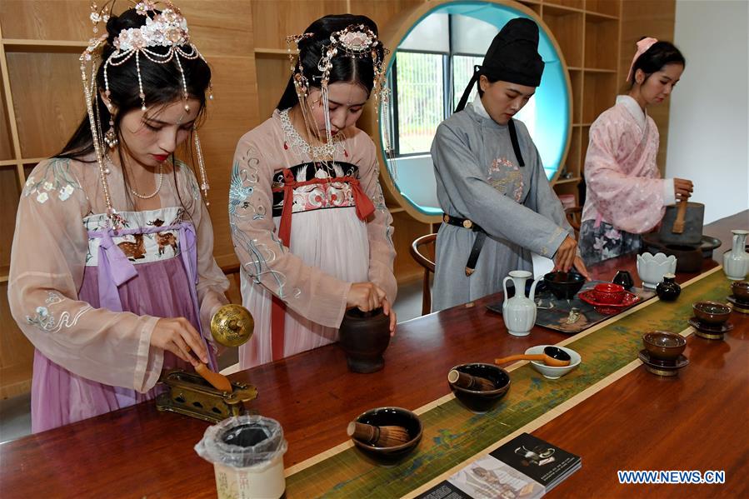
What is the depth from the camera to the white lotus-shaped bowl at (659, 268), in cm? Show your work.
Edge pixels: (636, 268), (676, 268)
Actual size across the view: about 13.9 cm
Size in pixels = 676 - 636 = 40 px
Focal length: about 550 px
Distance from the camera = focal length * actual size / size in pixels = 550 * 13.9 / 40 = 191.1 cm
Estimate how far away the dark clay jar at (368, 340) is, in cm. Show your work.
Edge pixels: (355, 308), (356, 373)
Actual size across the view: about 15.0 cm
Size in pixels = sqrt((356 - 355)^2 + (373 - 308)^2) = 65 px
Distance from the camera = focal length * actual size / size in pixels = 550 * 15.0 / 65 = 126.9 cm
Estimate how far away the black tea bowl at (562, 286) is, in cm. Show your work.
Edge pixels: (538, 283), (585, 283)
Actual size across the view: about 14.8 cm
Size in pixels = 585 - 538 = 47 px
Distance from the camera = focal length * actual size / size in pixels = 550 * 14.8 / 47 = 173.2 cm
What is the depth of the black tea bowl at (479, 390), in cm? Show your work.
Edge pixels: (448, 384), (510, 384)
Actual size across the view: about 12.5 cm
Size in pixels = 510 - 448 = 62 px
Distance from the camera = focal length * actual size / size in pixels = 550 * 12.5 / 62 = 110.9 cm
